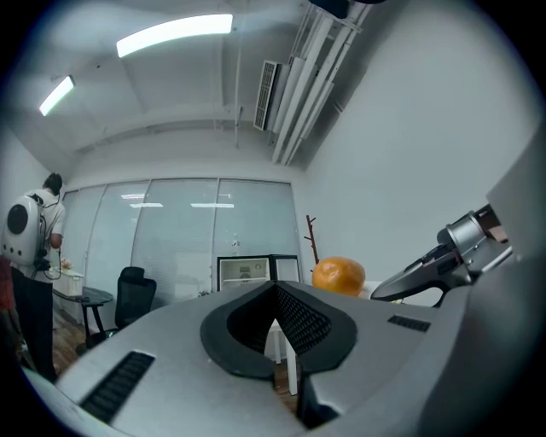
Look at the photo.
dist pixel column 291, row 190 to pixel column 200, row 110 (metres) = 2.0
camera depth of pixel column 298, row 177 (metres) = 2.0
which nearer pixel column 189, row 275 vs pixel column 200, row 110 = pixel column 189, row 275
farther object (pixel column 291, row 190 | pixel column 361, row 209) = pixel column 291, row 190
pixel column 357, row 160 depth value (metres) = 1.0
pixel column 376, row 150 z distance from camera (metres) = 0.8
